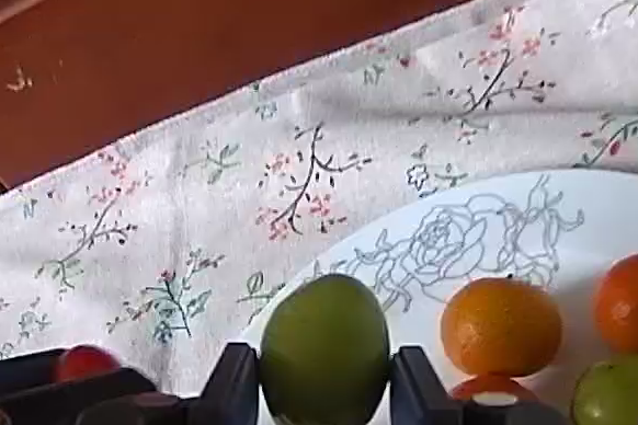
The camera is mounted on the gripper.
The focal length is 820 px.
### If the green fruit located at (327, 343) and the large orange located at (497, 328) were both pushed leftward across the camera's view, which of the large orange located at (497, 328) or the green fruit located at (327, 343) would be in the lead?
the green fruit

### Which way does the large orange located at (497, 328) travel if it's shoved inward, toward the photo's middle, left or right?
left

